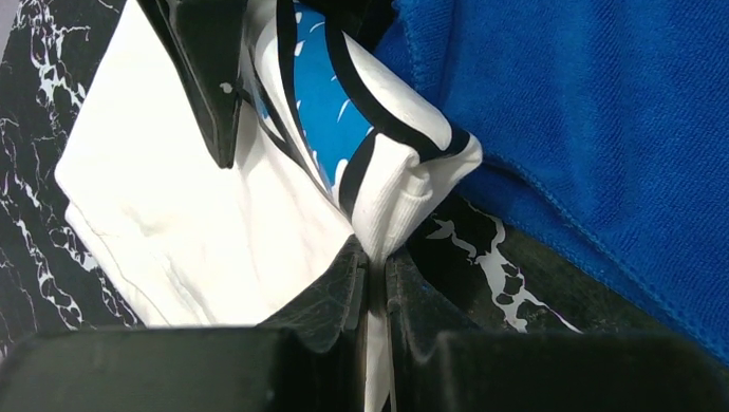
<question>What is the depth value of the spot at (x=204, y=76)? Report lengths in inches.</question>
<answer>5.9</answer>
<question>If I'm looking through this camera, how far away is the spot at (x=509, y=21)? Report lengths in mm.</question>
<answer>157</answer>
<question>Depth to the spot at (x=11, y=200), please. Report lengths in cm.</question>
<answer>41.9</answer>
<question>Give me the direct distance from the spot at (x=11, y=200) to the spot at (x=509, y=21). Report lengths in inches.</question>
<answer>17.9</answer>
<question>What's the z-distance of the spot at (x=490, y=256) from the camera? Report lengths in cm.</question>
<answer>17.6</answer>
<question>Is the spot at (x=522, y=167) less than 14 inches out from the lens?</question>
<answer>Yes</answer>
